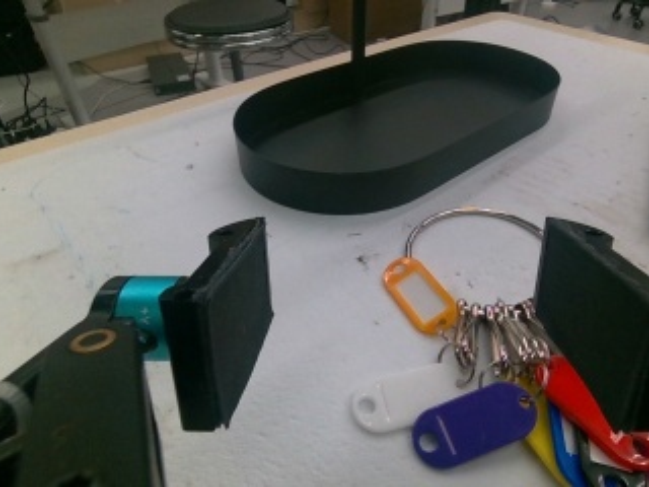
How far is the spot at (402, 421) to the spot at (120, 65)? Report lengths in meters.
2.545 m
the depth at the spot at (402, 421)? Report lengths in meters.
0.168 m
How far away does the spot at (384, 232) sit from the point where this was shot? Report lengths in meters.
0.259 m
